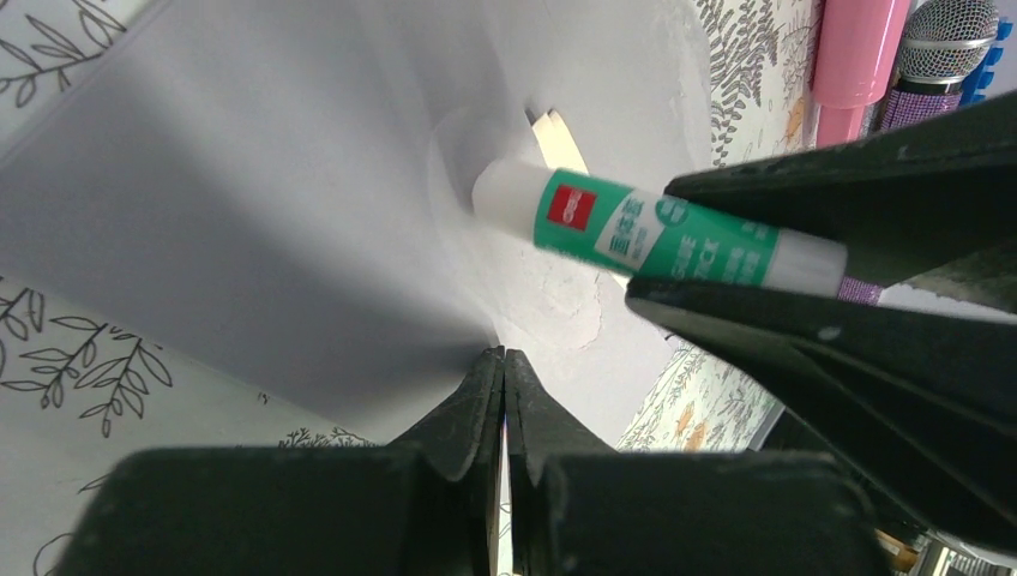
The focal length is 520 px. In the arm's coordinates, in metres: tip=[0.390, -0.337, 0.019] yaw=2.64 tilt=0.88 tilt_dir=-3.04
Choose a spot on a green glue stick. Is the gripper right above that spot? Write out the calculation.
Green glue stick: pixel (633, 231)
Spot straight below the gripper: (489, 351)
Gap right in the picture ~ -0.001 m
Gap up in the picture ~ 0.047 m
Picture right, in the arm's axes = (cos(yaw), sin(yaw)) = (cos(2.64), sin(2.64)) = (-0.877, 0.481)
Picture up, in the arm's axes = (-sin(yaw), cos(yaw)) = (-0.481, -0.877)
Move = gap right * picture right + gap up * picture up = -0.001 * (-0.877, 0.481) + 0.047 * (-0.481, -0.877) = (-0.022, -0.042) m
Target = tip + move = (0.390, -0.337) + (-0.022, -0.042) = (0.368, -0.379) m
Length of the move = sqrt((-0.022)**2 + (-0.042)**2) = 0.047 m
Lined up (within 0.02 m)? 0.047 >= 0.02, so no
